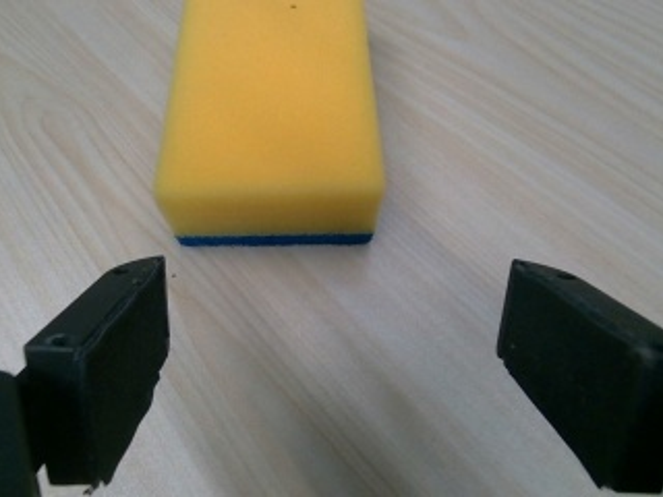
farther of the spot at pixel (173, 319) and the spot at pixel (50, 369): the spot at pixel (173, 319)
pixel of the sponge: (272, 114)
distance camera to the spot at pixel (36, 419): 2.4 in
